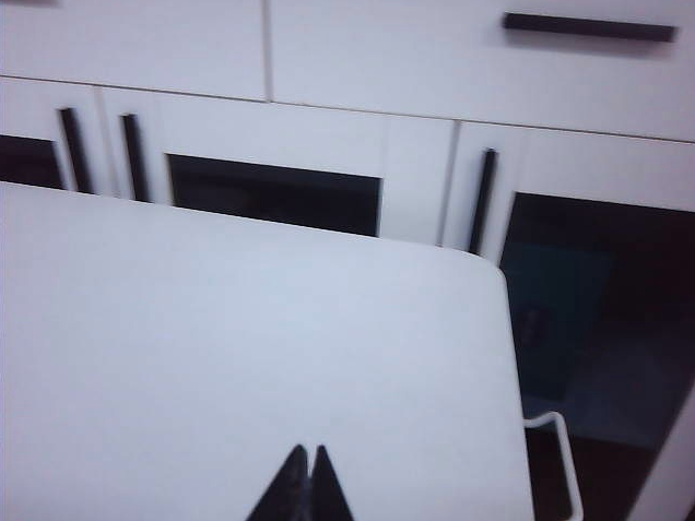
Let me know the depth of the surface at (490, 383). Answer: ~13.1 inches
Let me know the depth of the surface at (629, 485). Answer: ~27.6 inches
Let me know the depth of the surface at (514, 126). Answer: ~19.7 inches
